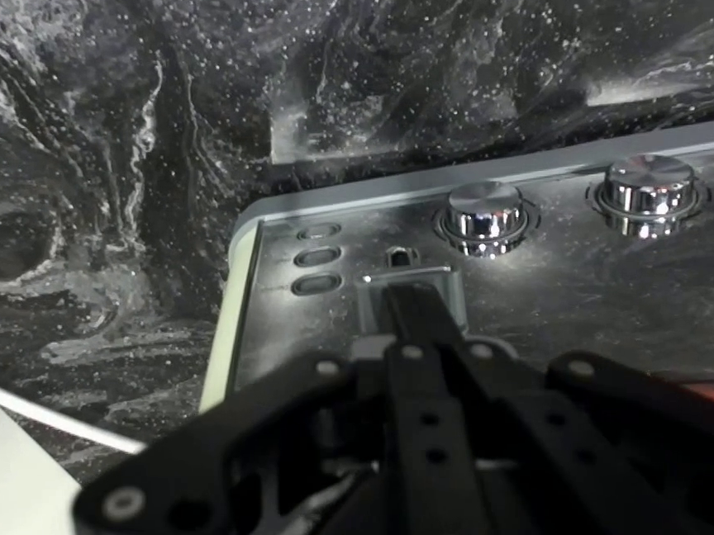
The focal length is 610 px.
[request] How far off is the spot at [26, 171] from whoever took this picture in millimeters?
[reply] 267 millimetres
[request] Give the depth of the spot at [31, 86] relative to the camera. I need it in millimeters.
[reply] 246 millimetres
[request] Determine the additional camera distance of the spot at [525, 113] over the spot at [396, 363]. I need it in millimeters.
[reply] 138 millimetres
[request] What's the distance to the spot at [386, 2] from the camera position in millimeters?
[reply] 235 millimetres
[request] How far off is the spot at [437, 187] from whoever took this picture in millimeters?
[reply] 255 millimetres
